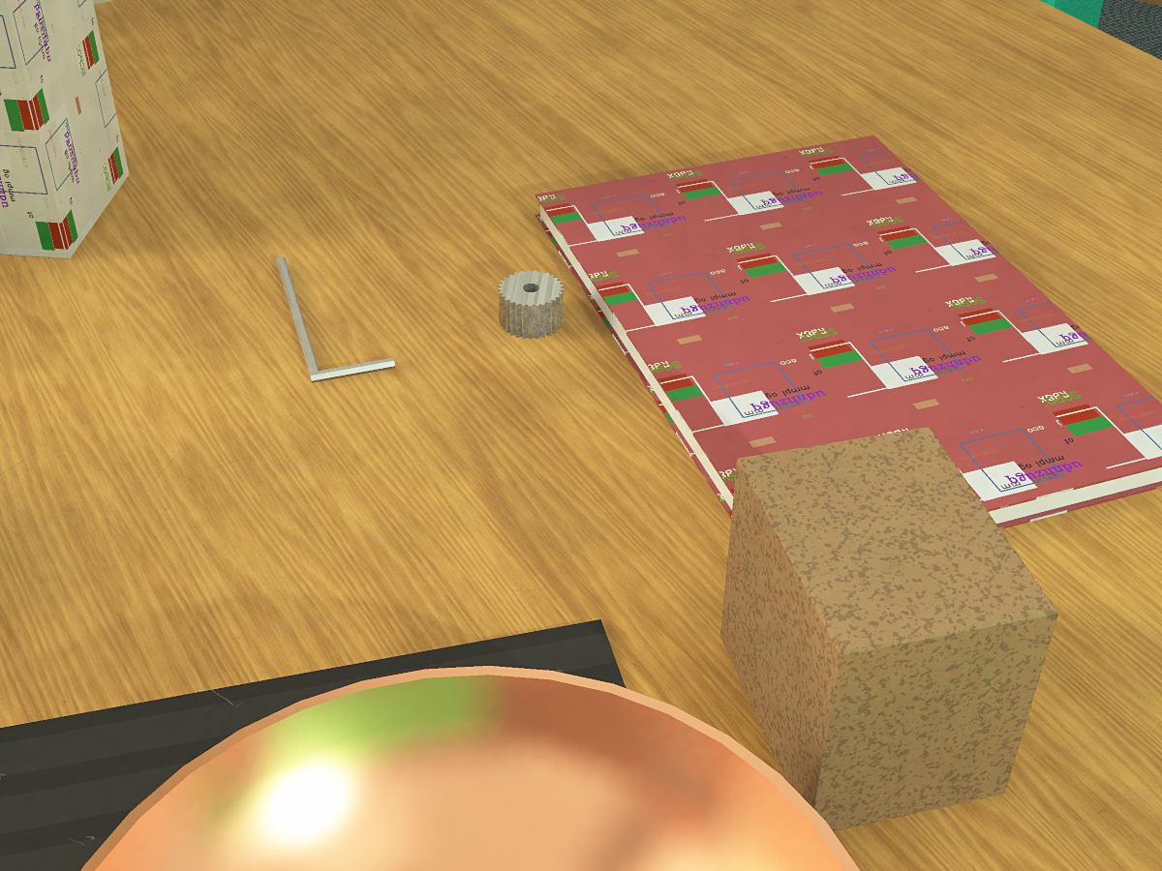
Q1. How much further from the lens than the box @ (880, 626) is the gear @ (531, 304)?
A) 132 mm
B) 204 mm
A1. B

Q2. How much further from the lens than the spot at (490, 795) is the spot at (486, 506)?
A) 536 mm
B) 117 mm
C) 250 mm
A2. B

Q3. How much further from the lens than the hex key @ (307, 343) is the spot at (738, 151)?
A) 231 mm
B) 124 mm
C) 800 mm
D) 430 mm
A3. B

